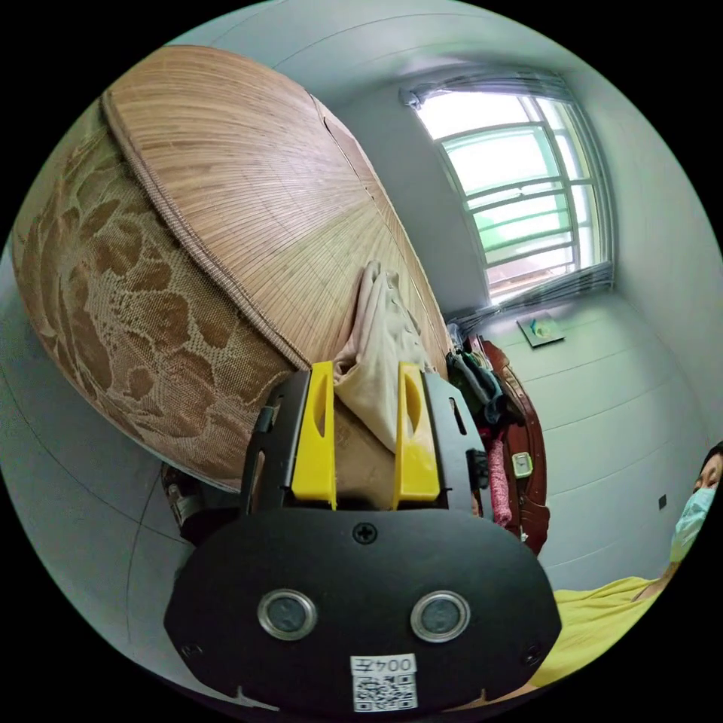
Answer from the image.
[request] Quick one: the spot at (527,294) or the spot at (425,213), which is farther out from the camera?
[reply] the spot at (527,294)
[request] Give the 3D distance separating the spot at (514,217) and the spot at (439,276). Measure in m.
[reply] 1.37 m
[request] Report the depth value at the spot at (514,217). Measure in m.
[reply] 1.91 m
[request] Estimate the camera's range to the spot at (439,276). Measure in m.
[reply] 2.55 m
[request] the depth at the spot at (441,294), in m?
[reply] 2.74 m
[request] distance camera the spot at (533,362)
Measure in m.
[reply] 2.15 m
